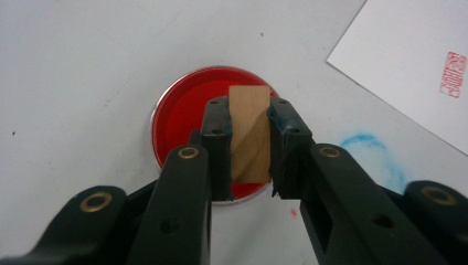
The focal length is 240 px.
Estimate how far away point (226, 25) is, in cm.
16.3
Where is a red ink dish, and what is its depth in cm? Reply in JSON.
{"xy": [203, 85], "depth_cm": 14.1}
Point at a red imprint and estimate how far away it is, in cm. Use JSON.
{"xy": [455, 63], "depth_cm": 16.6}
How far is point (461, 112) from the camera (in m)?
0.160
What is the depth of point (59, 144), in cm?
14.2
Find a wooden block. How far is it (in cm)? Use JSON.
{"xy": [248, 96], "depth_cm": 9.7}
